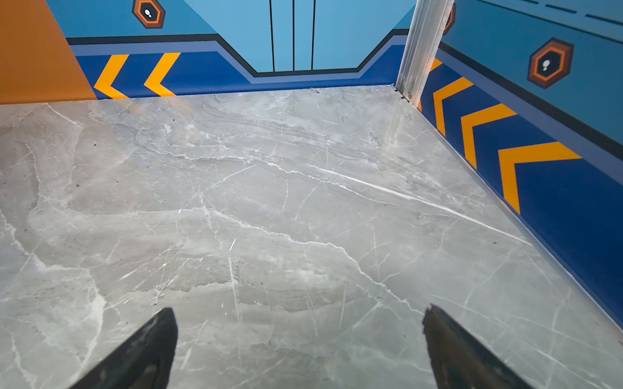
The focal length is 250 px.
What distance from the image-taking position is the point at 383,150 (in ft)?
1.067

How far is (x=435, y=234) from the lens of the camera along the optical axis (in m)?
0.243

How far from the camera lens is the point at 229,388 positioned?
160 mm

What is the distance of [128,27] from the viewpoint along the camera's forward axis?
1.179 feet

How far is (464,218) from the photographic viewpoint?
0.257 m

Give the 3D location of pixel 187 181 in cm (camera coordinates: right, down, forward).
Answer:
(-14.0, -1.4, 27.3)

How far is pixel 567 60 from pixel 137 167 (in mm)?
473

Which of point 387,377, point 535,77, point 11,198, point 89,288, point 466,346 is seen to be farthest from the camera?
point 535,77

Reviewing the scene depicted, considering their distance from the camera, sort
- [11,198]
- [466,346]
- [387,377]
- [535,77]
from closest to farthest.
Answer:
[466,346] < [387,377] < [11,198] < [535,77]

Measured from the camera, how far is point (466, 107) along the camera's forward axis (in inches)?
15.04

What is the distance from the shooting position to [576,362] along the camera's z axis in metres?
0.182

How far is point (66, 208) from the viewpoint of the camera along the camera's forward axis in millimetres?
240

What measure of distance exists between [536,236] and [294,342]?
0.311 m

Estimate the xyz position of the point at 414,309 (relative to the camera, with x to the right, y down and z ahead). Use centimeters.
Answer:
(7.6, 8.0, 19.7)

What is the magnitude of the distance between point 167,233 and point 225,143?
135 millimetres

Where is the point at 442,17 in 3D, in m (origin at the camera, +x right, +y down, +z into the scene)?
(0.210, -0.268, 0.394)

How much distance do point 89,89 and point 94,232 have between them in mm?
332

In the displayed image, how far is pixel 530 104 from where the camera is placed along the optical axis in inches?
11.58

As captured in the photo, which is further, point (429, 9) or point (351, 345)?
point (429, 9)

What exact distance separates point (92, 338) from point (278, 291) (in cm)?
13.0

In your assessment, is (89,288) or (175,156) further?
(175,156)

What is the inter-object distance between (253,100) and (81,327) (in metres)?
0.331
